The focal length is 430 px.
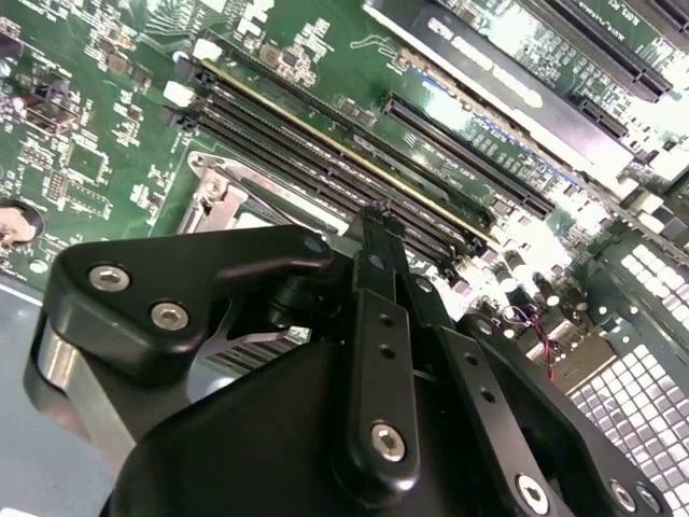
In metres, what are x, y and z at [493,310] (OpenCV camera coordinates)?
(0.080, 0.029, 0.226)

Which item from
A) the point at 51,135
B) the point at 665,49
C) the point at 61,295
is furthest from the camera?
the point at 51,135

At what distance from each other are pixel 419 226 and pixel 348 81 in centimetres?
7.3

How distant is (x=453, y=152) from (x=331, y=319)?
0.103m

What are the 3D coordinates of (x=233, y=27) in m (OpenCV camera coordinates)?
(-0.043, -0.090, 0.167)

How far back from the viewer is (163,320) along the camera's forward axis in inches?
2.79

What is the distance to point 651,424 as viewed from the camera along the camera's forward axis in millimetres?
173

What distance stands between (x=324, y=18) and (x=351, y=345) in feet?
0.442

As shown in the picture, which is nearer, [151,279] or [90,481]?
[151,279]

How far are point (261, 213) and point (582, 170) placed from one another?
135mm

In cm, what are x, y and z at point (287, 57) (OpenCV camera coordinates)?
(-2.2, -8.0, 17.2)

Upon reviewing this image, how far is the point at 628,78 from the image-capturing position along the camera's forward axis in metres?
0.162

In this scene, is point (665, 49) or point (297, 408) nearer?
point (297, 408)

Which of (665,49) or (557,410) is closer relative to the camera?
(557,410)

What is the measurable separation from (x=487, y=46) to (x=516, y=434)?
89 millimetres

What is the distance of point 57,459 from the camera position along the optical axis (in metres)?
0.184

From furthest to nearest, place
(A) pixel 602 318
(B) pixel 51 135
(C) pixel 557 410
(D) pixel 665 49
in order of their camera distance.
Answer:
(A) pixel 602 318 → (B) pixel 51 135 → (D) pixel 665 49 → (C) pixel 557 410

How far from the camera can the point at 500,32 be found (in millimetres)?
164

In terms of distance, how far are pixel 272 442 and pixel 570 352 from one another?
20.6 centimetres

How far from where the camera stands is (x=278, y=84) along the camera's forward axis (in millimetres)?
169

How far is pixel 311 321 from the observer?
0.115m

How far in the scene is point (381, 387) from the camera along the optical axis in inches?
2.93

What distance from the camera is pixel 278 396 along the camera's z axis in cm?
7.3
